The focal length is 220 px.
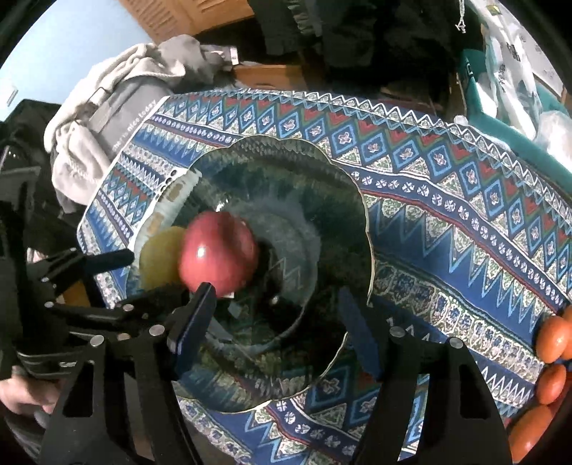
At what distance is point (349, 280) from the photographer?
0.156m

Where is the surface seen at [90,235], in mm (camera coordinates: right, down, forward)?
(-377, 9, 331)

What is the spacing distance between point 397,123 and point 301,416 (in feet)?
0.926

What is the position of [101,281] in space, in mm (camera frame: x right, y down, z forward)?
(-274, 78, 258)

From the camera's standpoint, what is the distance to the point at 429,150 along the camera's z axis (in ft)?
0.519

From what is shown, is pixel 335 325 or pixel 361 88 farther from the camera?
pixel 361 88

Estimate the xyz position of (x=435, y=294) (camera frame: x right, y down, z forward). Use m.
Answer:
(0.114, 0.045, 0.124)

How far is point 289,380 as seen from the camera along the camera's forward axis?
0.143 metres

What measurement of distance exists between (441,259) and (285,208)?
145 millimetres

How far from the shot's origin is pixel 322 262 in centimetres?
17.5

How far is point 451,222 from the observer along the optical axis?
5.30 inches

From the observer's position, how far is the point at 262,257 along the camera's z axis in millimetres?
206

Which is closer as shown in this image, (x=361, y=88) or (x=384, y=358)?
(x=384, y=358)

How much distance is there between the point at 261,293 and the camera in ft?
0.630

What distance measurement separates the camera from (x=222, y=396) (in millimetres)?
156

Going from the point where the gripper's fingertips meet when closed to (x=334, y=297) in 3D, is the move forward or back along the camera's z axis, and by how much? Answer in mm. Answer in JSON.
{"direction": "forward", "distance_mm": 29}

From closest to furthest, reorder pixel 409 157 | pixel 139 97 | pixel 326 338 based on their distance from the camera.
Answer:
pixel 326 338, pixel 409 157, pixel 139 97

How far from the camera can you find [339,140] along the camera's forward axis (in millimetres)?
216

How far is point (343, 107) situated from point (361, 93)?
0.484 m

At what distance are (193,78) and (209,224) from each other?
0.677m

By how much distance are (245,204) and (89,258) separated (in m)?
0.172

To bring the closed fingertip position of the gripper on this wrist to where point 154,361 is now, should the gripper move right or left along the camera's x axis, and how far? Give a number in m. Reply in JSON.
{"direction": "left", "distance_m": 0.040}

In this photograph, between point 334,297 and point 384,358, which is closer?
point 384,358

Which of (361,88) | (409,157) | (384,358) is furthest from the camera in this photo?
(361,88)

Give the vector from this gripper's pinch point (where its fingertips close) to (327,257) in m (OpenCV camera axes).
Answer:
(0.040, -0.016, 0.044)

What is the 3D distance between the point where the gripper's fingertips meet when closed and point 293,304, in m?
0.053

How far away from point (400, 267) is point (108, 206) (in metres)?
0.487
